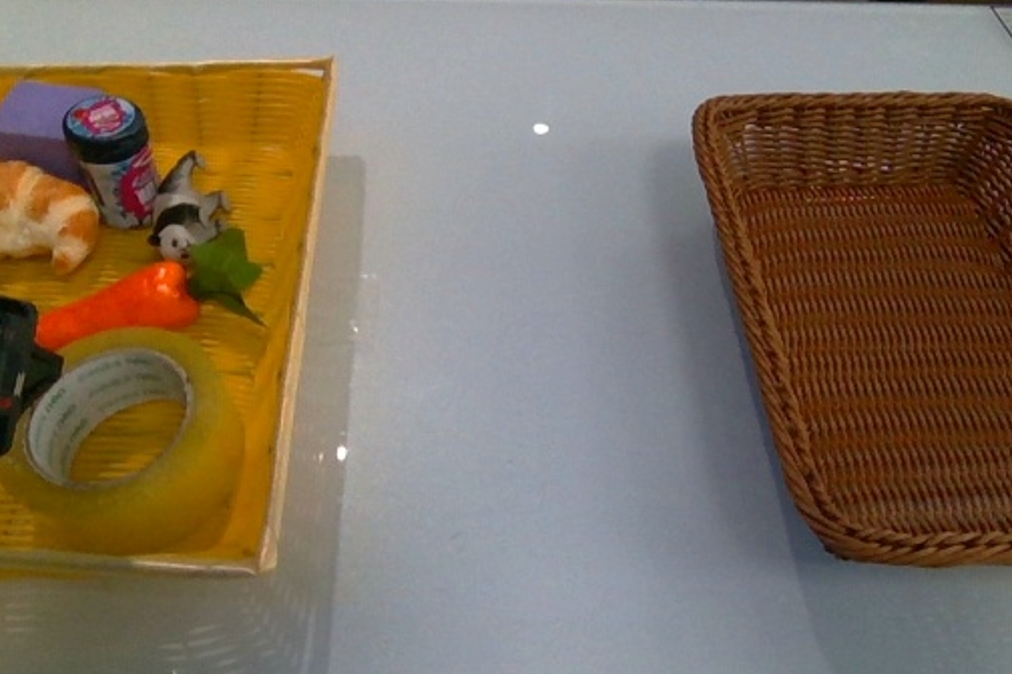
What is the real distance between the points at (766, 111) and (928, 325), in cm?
18.6
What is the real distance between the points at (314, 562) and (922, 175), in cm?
51.3
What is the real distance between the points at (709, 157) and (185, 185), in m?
0.363
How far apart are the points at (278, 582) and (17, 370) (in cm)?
18.0
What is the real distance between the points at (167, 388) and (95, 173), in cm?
18.4
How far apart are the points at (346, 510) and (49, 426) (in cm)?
16.1
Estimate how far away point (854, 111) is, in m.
0.568
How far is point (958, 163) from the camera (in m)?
0.596
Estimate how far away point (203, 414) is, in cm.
40.4
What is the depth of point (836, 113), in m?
0.569
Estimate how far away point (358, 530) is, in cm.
42.8
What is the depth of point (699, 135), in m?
0.534
